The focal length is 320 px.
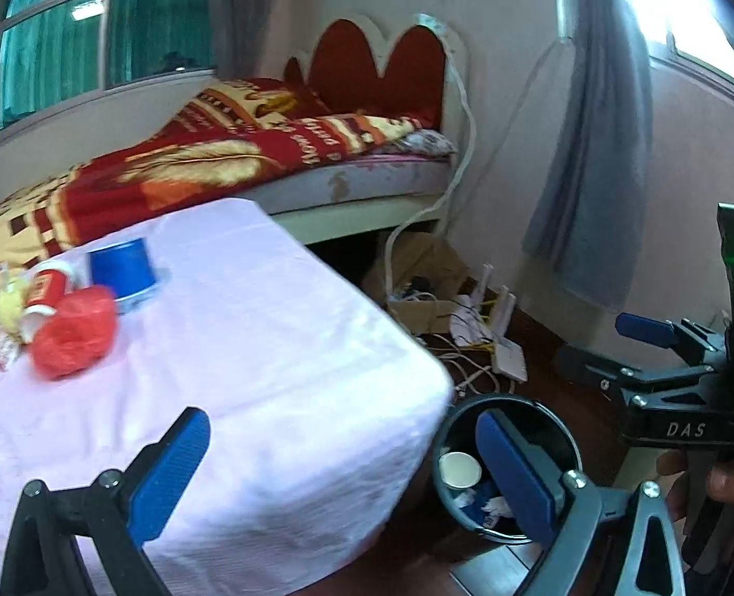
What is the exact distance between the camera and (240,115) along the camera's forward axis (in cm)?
116.5

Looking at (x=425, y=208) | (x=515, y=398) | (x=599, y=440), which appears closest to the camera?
(x=515, y=398)

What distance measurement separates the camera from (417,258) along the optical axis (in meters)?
1.093

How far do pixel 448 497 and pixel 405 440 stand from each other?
0.194 metres

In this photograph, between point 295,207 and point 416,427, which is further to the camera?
point 295,207

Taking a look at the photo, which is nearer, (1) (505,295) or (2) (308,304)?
(2) (308,304)

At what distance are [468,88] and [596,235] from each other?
64.2cm

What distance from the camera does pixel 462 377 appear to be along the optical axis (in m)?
0.800

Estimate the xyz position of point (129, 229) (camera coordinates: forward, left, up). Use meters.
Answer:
(0.438, 0.413, 0.131)

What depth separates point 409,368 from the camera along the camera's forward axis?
21.5 cm

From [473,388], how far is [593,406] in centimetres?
40.4

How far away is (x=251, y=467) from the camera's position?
148 mm

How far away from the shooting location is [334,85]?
1.271m

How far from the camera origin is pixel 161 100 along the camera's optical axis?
4.401ft

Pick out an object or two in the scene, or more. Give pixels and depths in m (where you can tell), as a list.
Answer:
- window (105, 43)
- desk (256, 340): 0.230 m
- crumpled bag (74, 332): 0.165 m
- bed (350, 184): 0.775 m

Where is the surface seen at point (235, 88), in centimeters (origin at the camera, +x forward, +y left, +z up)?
(123.2, 61.9, 106.2)

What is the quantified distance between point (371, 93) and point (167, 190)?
96.5 centimetres

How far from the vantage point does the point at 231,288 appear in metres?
0.290
